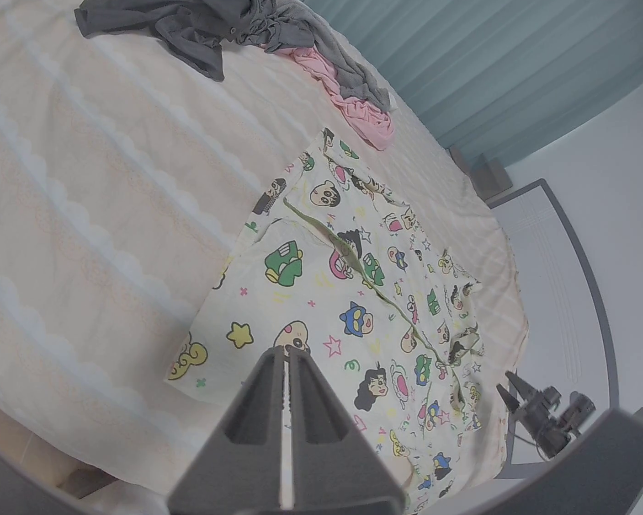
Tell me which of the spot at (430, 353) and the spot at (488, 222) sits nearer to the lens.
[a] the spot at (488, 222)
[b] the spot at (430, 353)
[b]
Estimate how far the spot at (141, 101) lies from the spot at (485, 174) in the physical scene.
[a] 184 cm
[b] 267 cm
[a]
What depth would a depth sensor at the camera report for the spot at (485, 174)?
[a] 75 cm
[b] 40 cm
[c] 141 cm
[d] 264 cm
[c]
